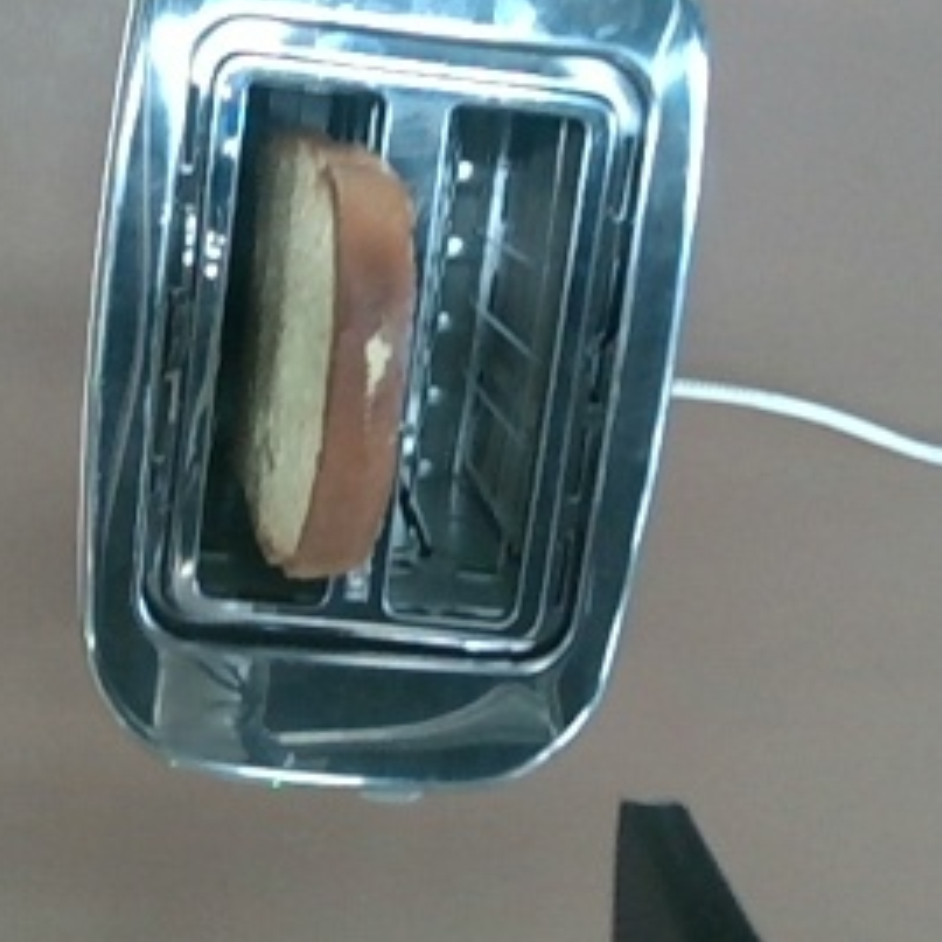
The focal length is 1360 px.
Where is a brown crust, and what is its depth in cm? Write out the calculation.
Location: (355, 481)
Edges: (332, 576), (374, 154)
Apparent size = √((374 - 332)² + (576 - 154)²) = 424 px
Actual size ≈ 10.1 cm
Distance from the camera = focal length · actual size / apparent size = 1360 · 10.1 / 424 = 32.4 cm
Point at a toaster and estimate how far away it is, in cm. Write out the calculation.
Location: (478, 26)
Edges: (97, 288), (673, 364)
Apparent size = √((673 - 97)² + (364 - 288)²) = 581 px
Actual size ≈ 15.5 cm
Distance from the camera = focal length · actual size / apparent size = 1360 · 15.5 / 581 = 36.3 cm
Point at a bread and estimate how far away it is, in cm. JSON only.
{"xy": [330, 246], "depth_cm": 31.0}
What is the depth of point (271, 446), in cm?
34.3
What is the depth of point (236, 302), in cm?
37.0
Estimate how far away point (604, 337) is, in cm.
36.6
